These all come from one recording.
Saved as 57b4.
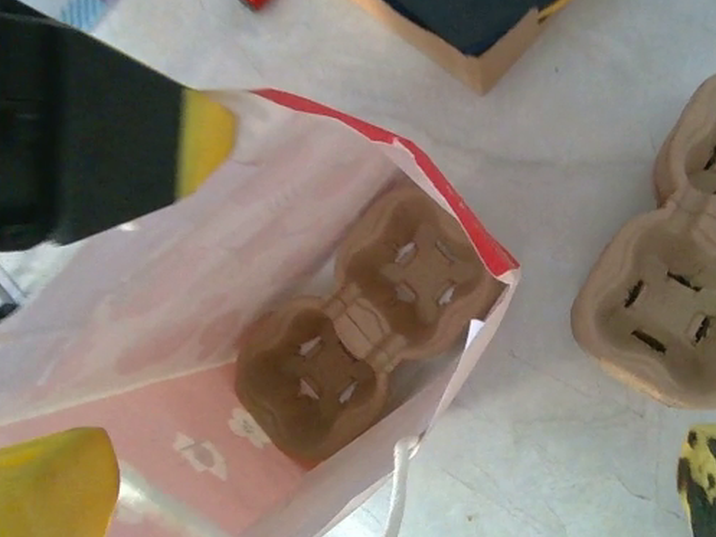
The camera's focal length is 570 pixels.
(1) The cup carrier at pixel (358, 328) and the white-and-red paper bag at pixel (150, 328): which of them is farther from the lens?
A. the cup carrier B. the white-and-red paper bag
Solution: A. the cup carrier
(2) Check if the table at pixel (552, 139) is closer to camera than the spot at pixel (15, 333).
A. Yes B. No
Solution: B. No
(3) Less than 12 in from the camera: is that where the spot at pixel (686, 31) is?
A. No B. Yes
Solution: A. No
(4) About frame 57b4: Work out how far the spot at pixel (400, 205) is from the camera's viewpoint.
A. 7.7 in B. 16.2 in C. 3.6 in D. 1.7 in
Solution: B. 16.2 in
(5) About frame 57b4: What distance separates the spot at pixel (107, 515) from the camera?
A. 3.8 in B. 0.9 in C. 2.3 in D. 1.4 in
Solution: A. 3.8 in
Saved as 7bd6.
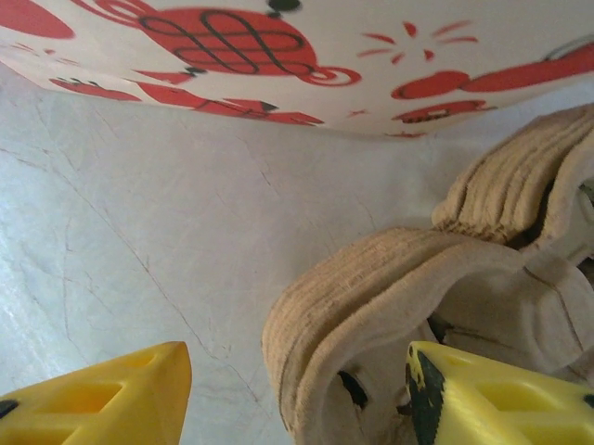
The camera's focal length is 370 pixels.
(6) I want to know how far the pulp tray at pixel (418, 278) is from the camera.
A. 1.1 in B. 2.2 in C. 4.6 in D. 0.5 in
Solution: C. 4.6 in
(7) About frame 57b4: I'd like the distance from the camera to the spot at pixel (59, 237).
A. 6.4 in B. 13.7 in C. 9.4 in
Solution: A. 6.4 in
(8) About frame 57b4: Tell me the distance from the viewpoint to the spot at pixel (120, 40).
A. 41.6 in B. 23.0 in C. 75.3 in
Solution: B. 23.0 in
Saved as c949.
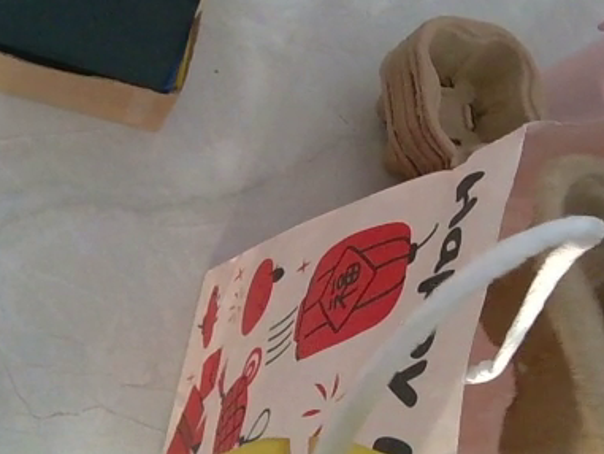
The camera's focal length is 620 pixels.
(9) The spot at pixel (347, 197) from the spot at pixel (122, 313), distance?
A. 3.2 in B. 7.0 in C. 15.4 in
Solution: B. 7.0 in
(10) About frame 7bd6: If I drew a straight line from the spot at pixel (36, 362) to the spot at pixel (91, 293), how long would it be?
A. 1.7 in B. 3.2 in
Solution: A. 1.7 in
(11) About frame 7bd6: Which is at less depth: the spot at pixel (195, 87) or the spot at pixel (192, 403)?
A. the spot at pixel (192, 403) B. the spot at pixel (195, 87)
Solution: B. the spot at pixel (195, 87)
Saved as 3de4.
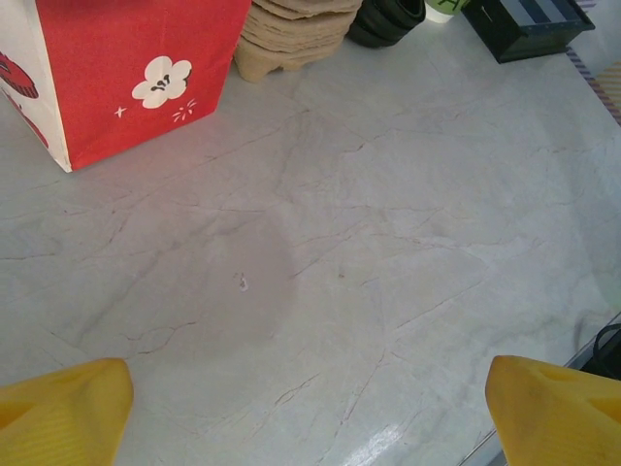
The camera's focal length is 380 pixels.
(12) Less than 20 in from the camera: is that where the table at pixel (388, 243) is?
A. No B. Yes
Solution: B. Yes
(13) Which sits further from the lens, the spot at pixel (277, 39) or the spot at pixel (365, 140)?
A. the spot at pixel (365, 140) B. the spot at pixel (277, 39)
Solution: A. the spot at pixel (365, 140)
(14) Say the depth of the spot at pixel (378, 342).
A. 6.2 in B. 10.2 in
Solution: B. 10.2 in
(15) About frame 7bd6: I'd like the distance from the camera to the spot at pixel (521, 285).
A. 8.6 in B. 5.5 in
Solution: B. 5.5 in
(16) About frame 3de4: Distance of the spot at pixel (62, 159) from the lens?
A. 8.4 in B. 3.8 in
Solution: A. 8.4 in
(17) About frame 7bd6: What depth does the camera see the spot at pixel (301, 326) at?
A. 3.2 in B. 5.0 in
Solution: B. 5.0 in
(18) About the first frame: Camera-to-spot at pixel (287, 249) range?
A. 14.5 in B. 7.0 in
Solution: A. 14.5 in
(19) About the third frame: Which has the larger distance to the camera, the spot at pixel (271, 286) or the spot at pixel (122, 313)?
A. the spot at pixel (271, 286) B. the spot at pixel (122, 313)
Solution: B. the spot at pixel (122, 313)
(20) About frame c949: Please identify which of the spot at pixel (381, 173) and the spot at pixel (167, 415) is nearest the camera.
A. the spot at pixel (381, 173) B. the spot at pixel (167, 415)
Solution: B. the spot at pixel (167, 415)
